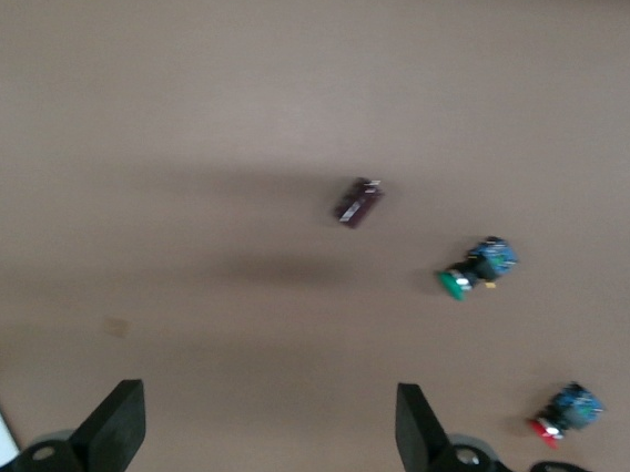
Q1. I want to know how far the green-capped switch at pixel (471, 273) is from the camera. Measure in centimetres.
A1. Approximately 47.2 cm

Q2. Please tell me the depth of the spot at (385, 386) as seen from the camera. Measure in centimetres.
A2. Approximately 52.3 cm

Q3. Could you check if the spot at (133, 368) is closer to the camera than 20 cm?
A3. No

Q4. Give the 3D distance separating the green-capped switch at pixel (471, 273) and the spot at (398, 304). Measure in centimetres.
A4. Approximately 8.8 cm

